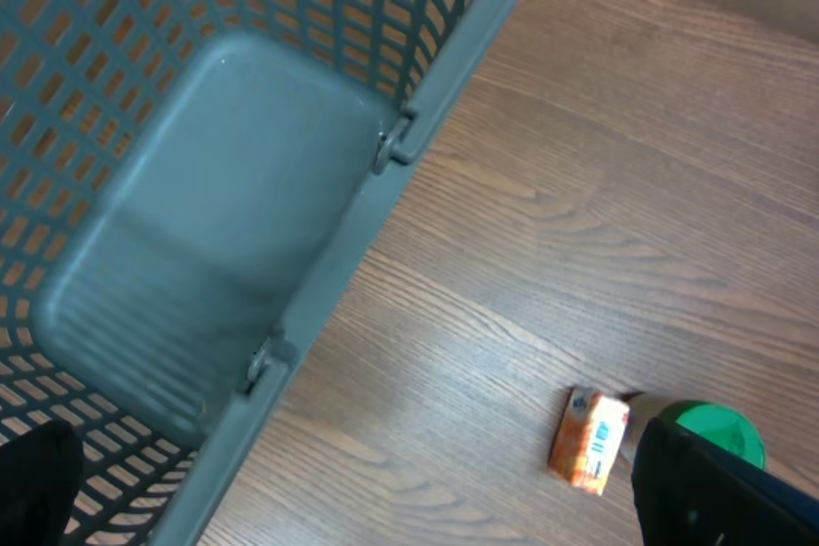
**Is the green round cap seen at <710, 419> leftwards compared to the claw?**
No.

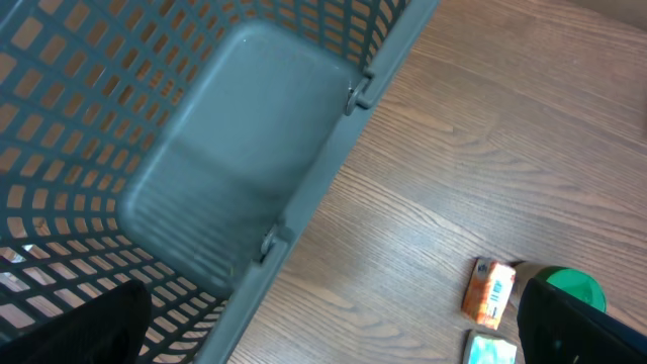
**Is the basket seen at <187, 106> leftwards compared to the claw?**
Yes.

